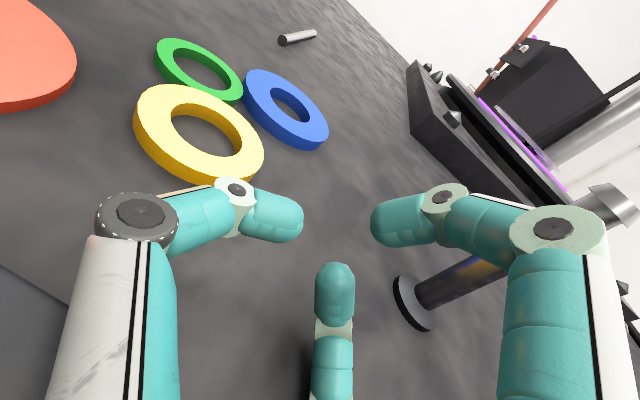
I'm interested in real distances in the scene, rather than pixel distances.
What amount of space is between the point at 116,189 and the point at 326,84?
33.7cm

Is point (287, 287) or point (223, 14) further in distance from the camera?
point (223, 14)

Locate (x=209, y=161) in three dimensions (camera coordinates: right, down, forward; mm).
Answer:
(-61, -21, 161)

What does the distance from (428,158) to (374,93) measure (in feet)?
0.54

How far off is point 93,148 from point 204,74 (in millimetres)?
122

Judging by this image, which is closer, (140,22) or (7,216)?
(7,216)

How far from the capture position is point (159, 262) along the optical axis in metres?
0.07

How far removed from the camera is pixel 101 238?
0.07 meters

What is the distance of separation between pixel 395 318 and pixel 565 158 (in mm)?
1266

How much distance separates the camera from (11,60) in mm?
126

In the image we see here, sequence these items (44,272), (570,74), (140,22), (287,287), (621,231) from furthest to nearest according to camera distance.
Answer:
1. (621,231)
2. (570,74)
3. (140,22)
4. (287,287)
5. (44,272)

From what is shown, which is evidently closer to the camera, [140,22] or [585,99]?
[140,22]

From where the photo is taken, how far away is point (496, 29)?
2453 mm

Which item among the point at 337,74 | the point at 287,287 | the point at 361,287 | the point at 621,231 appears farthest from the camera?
the point at 621,231

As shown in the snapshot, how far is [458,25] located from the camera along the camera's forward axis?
2.50 m

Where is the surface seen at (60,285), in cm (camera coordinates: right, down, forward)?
(-8.7, 2.9, 9.7)

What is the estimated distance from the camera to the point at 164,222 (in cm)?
7.4

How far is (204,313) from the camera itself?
0.12 metres

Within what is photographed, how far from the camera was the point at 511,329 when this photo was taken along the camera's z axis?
5.7 centimetres

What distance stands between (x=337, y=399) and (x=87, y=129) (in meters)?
0.16

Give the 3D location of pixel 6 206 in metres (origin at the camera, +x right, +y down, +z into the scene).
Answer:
(-0.109, 0.002, 0.101)

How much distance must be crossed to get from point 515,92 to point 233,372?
1.34 metres

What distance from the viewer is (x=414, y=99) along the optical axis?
706 mm
